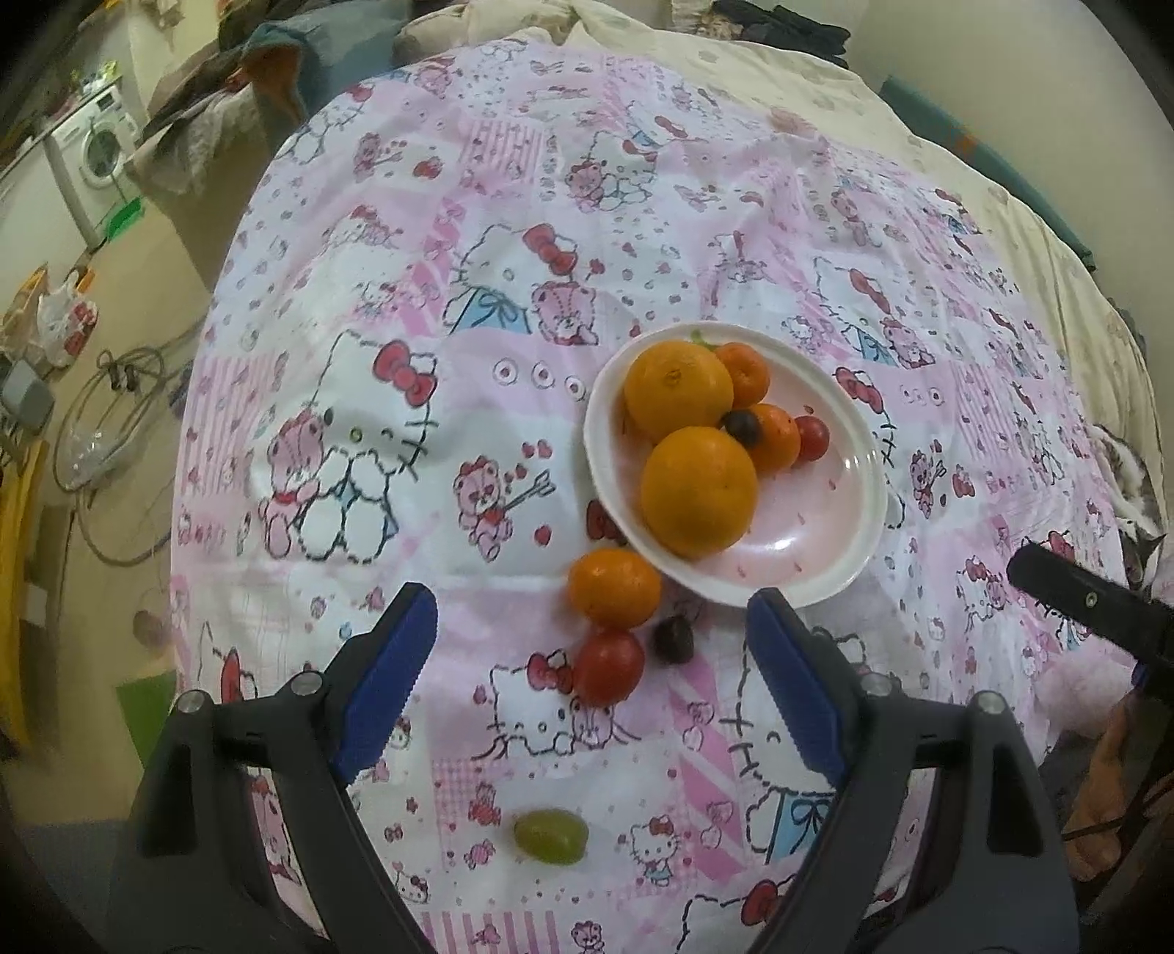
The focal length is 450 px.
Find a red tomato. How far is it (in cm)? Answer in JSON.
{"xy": [609, 667], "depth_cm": 18.8}
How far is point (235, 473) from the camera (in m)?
0.22
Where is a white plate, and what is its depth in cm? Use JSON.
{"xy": [813, 534], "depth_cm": 25.5}
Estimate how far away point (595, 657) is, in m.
0.19
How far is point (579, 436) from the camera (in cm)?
25.1
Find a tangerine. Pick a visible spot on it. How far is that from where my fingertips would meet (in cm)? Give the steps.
Where the fingertips would meet: pixel (589, 589), depth ≈ 13.1 cm
Tangerine: pixel (698, 481), depth ≈ 20.5 cm
Ahead = object depth − fingertip depth = 20.5 − 13.1 = 7.4 cm
Right of the fingertips ≈ 5.0 cm
Down from the fingertips ≈ -3.0 cm
Straight-line distance = √(ahead² + right² + down²) = √(7.4² + 5.0² + (-3.0)²) = 9.4 cm
